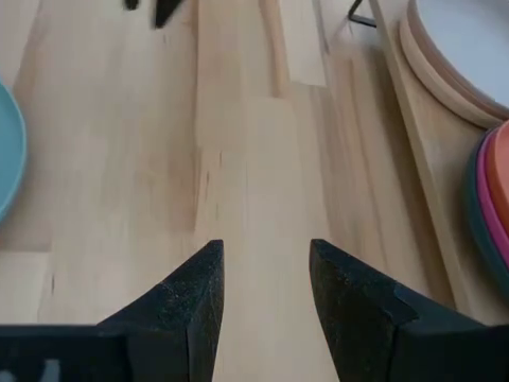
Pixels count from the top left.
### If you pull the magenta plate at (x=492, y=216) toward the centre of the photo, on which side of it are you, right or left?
left

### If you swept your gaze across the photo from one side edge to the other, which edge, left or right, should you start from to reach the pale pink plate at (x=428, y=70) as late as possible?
left

